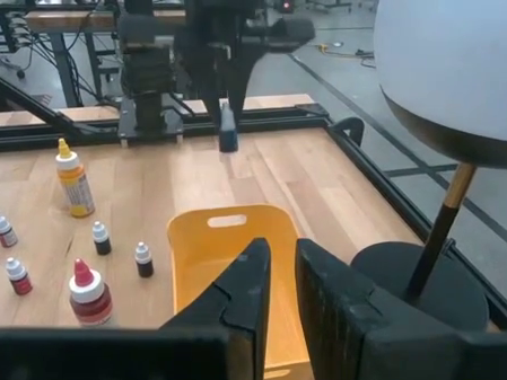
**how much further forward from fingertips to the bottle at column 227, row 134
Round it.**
Roughly 26 cm.

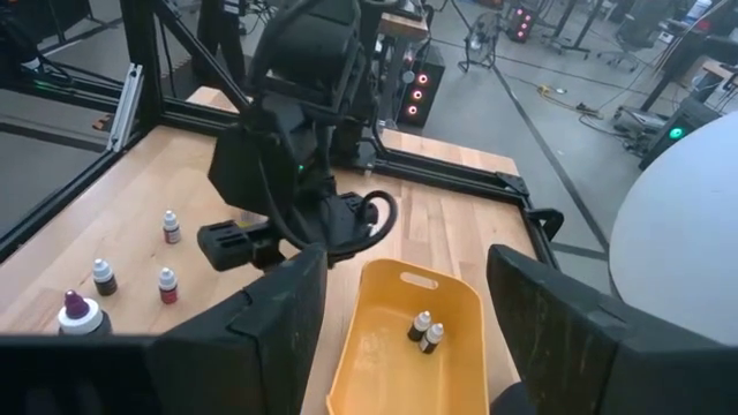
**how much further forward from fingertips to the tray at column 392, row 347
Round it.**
Roughly 26 cm.

